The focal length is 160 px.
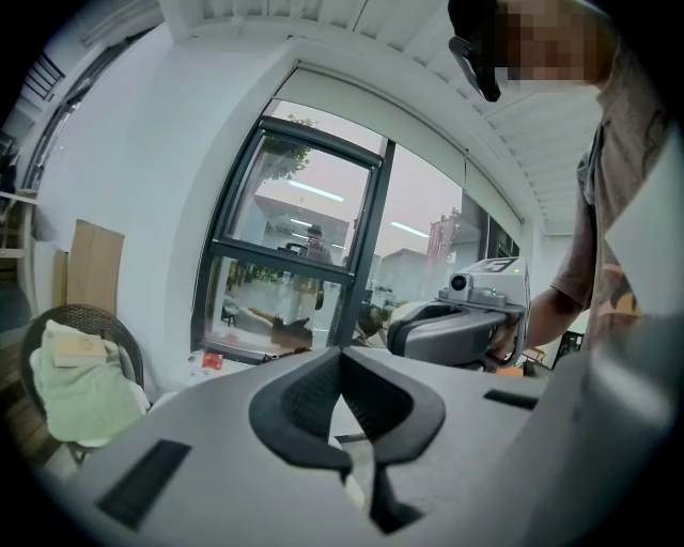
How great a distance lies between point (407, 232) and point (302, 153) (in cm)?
93.0

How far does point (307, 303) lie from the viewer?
1028mm

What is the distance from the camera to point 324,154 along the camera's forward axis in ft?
3.03

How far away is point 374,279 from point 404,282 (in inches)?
11.18

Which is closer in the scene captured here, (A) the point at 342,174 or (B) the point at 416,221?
(A) the point at 342,174

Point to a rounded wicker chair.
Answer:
[108, 319]

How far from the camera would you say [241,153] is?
0.73m

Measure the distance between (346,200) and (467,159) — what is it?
1456 millimetres

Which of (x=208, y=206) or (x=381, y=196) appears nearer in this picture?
(x=208, y=206)

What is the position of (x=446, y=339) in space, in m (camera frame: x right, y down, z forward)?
(0.065, 0.043, 0.084)

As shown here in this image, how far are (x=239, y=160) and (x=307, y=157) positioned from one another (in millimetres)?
415

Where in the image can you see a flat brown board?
(94, 267)

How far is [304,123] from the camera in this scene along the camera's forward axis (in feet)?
2.79

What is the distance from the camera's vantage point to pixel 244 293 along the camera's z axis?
36.68 inches

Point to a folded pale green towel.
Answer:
[76,402]

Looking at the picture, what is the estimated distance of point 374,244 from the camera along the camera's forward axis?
0.99 meters

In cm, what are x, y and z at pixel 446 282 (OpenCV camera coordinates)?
(102.4, 12.2, 139.6)

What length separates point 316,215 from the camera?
3.134ft

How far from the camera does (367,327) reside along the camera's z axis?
1144 millimetres
